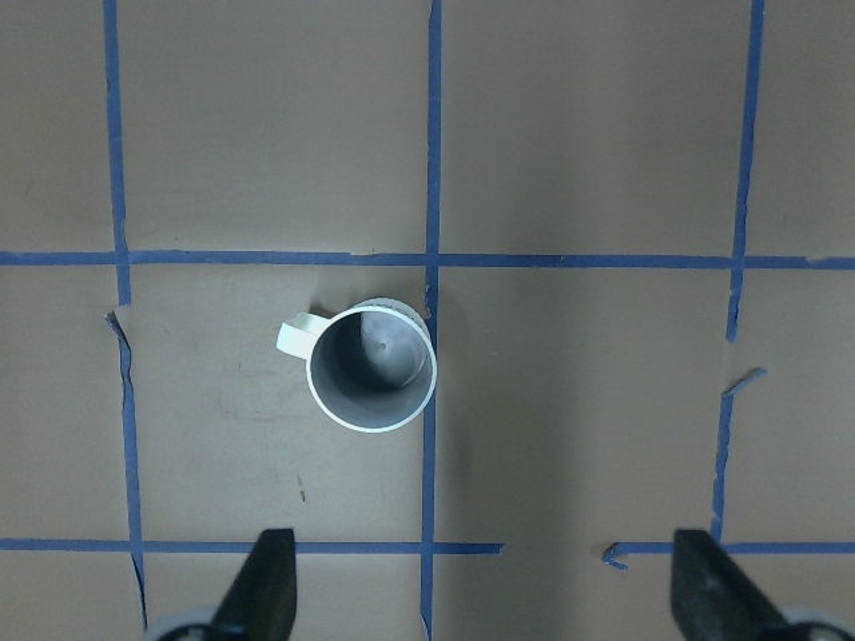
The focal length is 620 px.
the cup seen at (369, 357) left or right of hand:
left
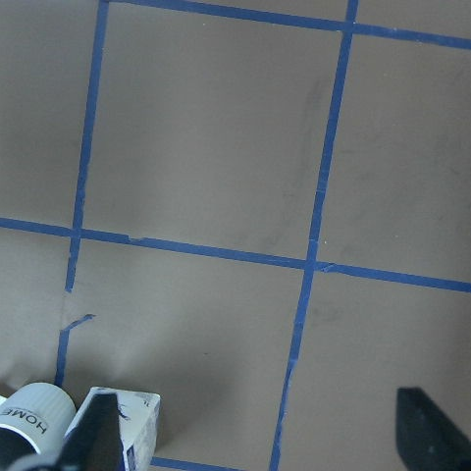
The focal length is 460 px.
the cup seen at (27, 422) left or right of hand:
left
